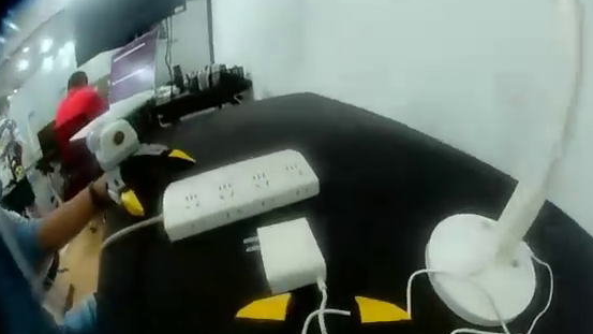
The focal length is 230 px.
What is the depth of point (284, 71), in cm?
92.1
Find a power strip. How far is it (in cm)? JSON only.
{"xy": [210, 200], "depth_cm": 24.6}
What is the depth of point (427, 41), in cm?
38.9
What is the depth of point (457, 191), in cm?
30.9
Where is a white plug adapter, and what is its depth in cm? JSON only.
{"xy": [294, 262], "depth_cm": 18.7}
